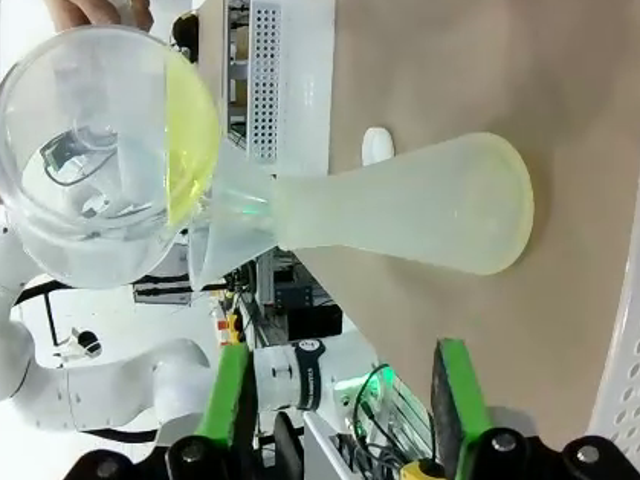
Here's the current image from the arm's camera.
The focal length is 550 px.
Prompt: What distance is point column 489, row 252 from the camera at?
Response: roughly 36 cm

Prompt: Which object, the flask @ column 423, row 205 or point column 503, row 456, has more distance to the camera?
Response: the flask @ column 423, row 205

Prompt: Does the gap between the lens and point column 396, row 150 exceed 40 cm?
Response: yep

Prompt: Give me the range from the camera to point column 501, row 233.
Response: roughly 35 cm

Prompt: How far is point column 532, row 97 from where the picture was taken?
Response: roughly 35 cm

